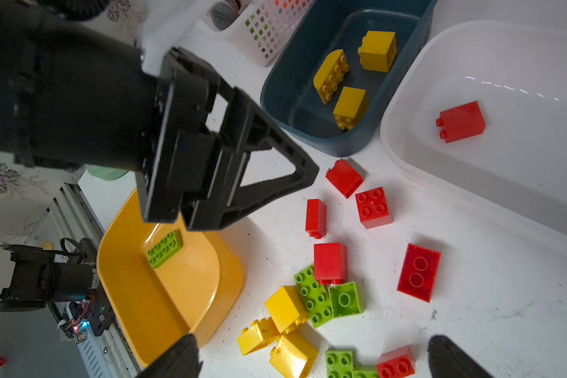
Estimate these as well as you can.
Please say which way the white container located at 562,159 must be moved horizontally for it to be centred in this photo. Answer: Left.
From the camera's view, is the red lego located at 462,123 to the left of my hand? Answer: No.
